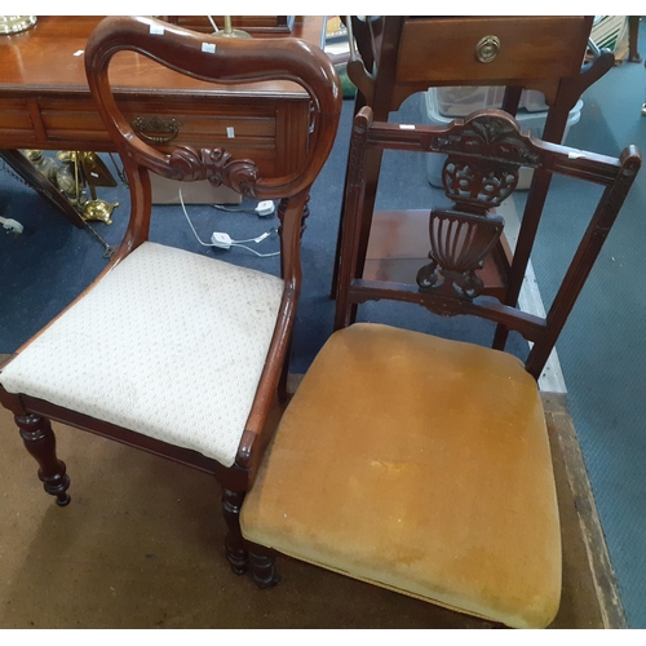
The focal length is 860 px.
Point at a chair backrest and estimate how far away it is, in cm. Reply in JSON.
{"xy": [474, 221], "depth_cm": 137.8}
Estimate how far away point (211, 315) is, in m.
1.479
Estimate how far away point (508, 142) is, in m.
1.286
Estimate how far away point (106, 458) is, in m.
1.777
